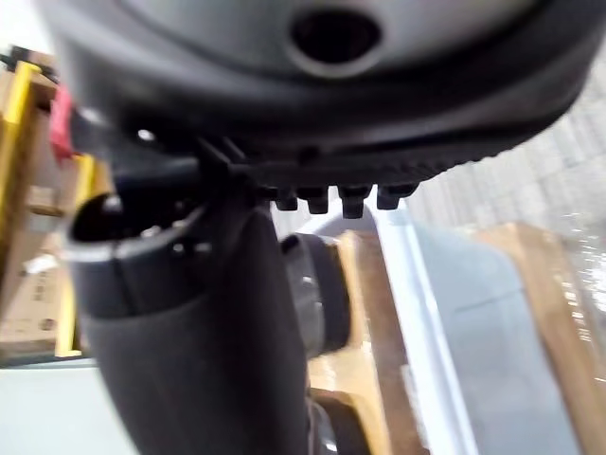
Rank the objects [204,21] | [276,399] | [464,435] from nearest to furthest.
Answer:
[204,21]
[276,399]
[464,435]

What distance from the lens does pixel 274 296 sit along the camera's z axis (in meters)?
0.064

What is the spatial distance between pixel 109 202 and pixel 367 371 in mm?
280

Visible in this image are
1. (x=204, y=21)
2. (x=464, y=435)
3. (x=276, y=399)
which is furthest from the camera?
(x=464, y=435)

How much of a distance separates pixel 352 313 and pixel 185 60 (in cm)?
28.3

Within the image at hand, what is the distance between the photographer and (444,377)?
0.229m

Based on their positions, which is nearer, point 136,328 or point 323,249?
point 136,328

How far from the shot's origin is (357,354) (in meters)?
0.287

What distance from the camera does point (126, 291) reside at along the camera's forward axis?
45 mm

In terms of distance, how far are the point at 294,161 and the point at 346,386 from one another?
0.293 meters

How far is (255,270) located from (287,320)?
1.8 centimetres

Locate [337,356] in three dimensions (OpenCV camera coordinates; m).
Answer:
(0.030, 0.132, 0.305)

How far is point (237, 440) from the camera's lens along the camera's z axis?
0.201 feet

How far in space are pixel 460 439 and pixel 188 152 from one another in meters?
0.281

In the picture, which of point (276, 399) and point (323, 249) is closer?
point (276, 399)

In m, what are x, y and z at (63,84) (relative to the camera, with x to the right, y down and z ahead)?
(-0.043, -0.026, 0.049)

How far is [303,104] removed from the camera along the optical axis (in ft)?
0.160

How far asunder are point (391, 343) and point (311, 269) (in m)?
0.107

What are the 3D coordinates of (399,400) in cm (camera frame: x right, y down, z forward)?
(8.6, 16.0, 27.3)

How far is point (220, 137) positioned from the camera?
0.176 feet

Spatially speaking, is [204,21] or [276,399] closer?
[204,21]

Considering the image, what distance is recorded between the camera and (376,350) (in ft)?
0.914

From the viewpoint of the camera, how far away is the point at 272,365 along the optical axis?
6.3 cm
